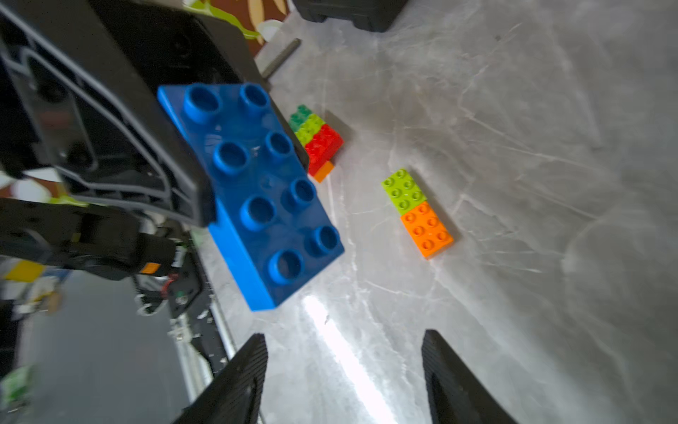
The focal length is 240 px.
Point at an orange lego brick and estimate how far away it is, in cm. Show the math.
Pixel: (432, 237)
Edges: (414, 209), (440, 251)
Span in the image = √((440 − 414)² + (251 − 209)²) = 49 px
True span ≈ 4.9 cm
Distance from the camera = focal length × true span ÷ span in the image = 240 × 4.9 ÷ 49 = 24.0 cm
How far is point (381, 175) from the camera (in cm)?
31.0
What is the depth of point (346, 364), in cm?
25.6
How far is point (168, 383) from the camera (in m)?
0.358
